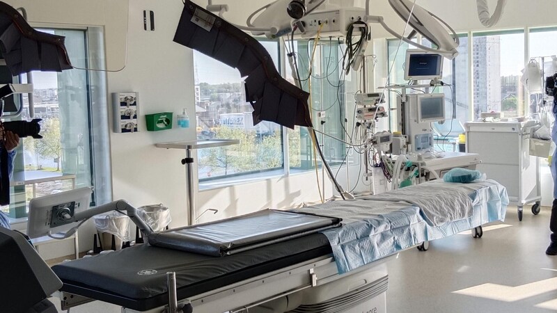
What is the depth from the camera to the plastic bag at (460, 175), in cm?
472.9
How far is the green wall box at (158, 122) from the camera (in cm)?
615.6
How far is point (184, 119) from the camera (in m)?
6.453
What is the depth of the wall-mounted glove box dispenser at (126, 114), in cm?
594.5
